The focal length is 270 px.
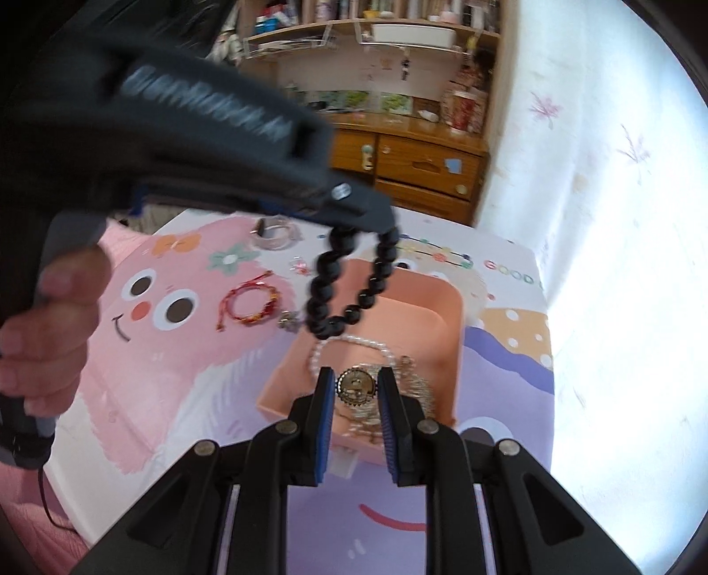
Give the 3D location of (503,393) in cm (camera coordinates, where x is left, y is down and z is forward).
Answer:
(-14.5, 8.7, 22.5)

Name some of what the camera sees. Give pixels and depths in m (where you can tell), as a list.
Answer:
- pearl strand (349, 343)
- round gold pendant (356, 386): 0.127 m

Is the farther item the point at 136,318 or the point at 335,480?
the point at 136,318

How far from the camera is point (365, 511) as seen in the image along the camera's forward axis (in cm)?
15.8

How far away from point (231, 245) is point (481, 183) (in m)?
0.738

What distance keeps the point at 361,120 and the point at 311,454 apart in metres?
1.035

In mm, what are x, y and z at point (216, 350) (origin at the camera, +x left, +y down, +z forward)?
(143, 47, 250)

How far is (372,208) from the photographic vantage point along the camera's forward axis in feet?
0.365

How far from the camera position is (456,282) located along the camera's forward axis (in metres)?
0.332

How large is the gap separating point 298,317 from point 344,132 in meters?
0.775

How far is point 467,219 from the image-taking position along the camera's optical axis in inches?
32.46

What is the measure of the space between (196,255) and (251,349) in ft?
0.695

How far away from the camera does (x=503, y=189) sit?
0.424 m

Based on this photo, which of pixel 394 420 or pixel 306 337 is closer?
pixel 394 420

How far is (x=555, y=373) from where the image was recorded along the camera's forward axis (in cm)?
23.6

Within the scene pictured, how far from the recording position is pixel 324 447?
0.245ft

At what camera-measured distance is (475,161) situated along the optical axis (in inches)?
26.78

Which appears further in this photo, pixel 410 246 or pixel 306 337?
pixel 410 246
